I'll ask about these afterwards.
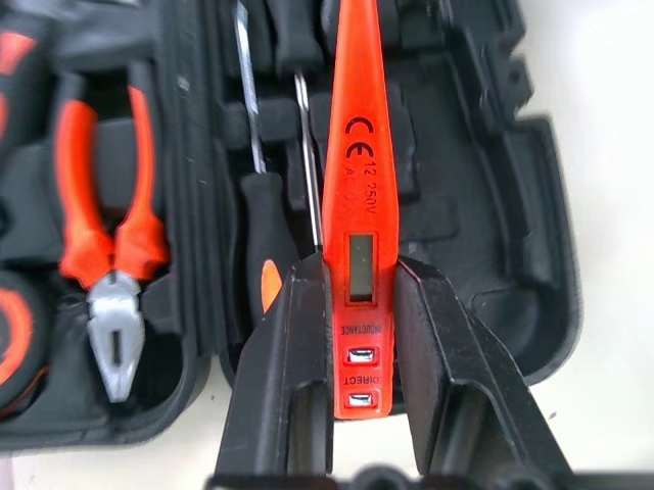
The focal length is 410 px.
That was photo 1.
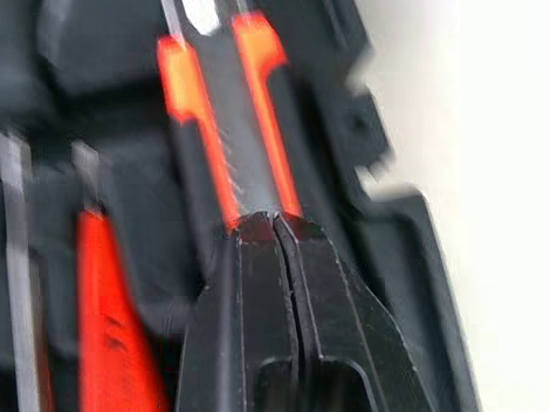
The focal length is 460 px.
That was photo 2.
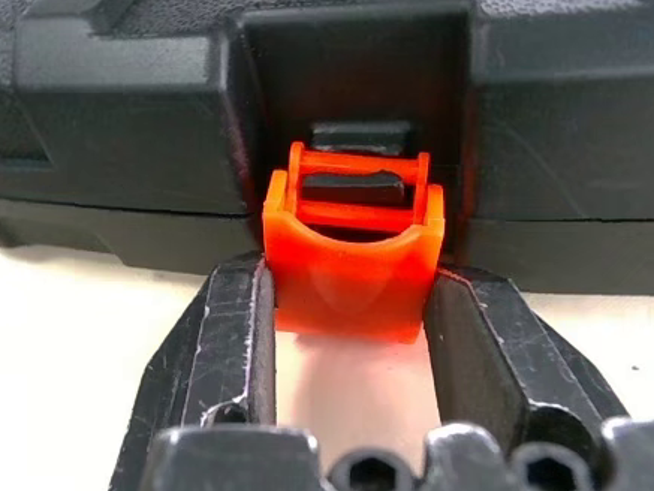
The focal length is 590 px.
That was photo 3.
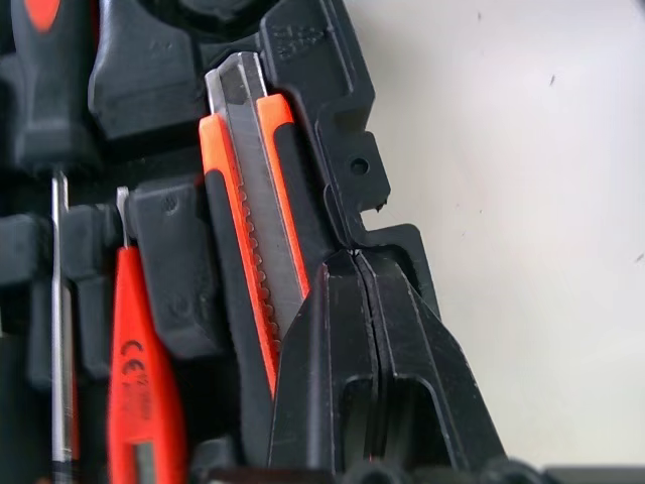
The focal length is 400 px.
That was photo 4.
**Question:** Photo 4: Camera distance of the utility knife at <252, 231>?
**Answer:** roughly 4.2 inches

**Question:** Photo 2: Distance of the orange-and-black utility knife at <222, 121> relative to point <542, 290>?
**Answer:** roughly 3.9 inches

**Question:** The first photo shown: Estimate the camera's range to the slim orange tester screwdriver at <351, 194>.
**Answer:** roughly 3.4 inches

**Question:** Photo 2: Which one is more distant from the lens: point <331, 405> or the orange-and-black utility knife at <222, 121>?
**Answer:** the orange-and-black utility knife at <222, 121>

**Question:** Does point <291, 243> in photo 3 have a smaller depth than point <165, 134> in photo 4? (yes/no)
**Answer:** yes

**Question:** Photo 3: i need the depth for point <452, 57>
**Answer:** roughly 3.5 inches

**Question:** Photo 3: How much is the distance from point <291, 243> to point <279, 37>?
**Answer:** roughly 1.3 inches

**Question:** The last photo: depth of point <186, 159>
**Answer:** roughly 5.1 inches

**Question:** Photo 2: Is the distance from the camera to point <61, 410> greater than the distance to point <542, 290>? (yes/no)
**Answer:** no

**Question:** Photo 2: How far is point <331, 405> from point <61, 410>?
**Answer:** roughly 3.2 inches

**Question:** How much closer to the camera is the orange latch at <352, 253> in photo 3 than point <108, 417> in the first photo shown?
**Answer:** 2.5 inches

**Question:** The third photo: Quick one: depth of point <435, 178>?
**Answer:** roughly 4.1 inches

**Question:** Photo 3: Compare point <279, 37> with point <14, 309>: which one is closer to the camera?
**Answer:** point <279, 37>

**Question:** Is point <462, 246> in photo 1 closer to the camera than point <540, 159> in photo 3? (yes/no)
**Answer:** no

